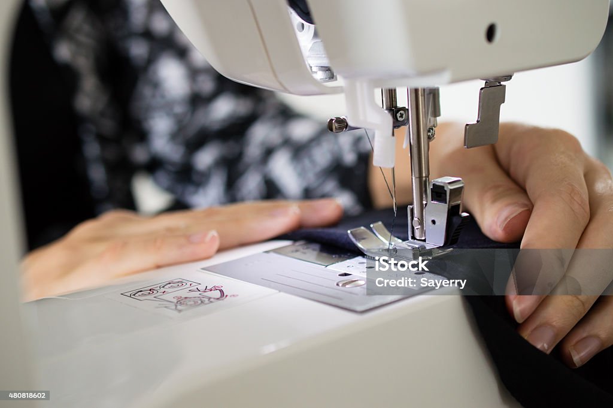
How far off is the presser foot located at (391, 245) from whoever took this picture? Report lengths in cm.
Its depth is about 27.2 centimetres.
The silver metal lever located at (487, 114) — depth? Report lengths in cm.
I'd estimate 25.2 centimetres.
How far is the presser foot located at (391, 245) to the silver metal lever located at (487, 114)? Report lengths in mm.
Close to 49 millimetres.
